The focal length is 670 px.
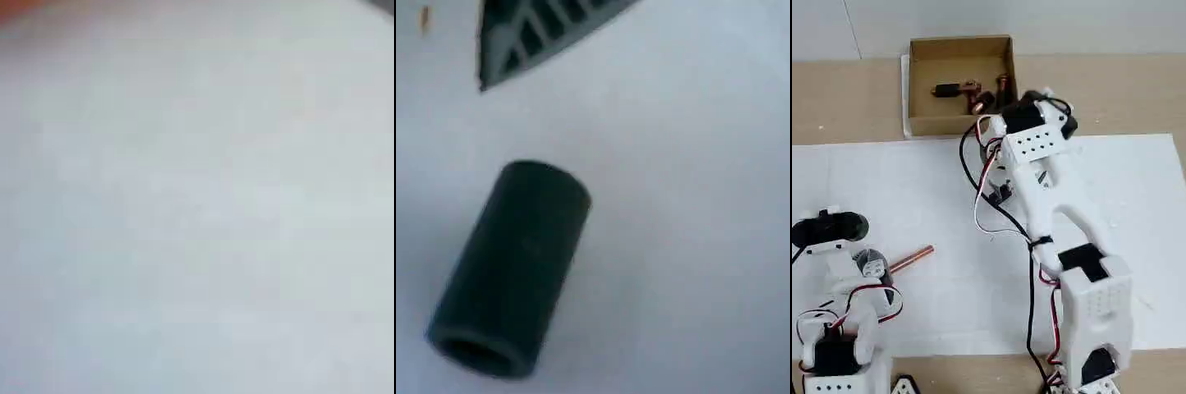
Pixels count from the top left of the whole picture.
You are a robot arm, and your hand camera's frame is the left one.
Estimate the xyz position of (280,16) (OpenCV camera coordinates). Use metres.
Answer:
(0.022, -0.048, 0.178)

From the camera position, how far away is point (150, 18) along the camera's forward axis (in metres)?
0.17

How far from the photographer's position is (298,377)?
0.526ft

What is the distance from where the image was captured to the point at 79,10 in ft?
0.57

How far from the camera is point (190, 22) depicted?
6.89 inches

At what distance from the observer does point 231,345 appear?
0.527 feet

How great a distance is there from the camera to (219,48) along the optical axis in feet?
0.57

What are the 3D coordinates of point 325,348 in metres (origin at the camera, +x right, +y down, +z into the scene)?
(0.031, 0.037, 0.162)

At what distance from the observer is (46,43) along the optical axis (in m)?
0.17

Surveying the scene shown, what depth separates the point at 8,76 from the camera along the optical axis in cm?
16.9

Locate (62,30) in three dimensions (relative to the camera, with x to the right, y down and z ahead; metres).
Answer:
(-0.033, -0.042, 0.172)

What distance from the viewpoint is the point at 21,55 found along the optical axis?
6.69 inches
